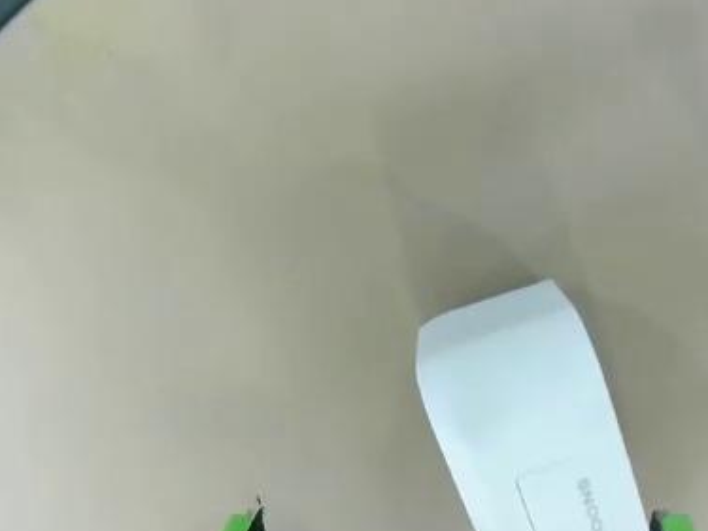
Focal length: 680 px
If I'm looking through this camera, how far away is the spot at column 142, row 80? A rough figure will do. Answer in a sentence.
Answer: Its depth is about 24 centimetres.
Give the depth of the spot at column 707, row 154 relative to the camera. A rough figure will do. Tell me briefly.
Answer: 21 centimetres from the camera.
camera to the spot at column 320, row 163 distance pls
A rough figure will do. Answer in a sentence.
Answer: Its depth is about 24 centimetres.
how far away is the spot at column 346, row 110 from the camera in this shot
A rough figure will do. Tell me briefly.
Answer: Depth: 23 centimetres.
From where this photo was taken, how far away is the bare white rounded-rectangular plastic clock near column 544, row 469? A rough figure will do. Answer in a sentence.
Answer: That's 17 centimetres.
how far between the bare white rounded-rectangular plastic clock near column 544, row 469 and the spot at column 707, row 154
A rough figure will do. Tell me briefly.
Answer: Close to 13 centimetres.
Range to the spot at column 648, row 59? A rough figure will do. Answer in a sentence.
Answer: The depth is 21 centimetres.
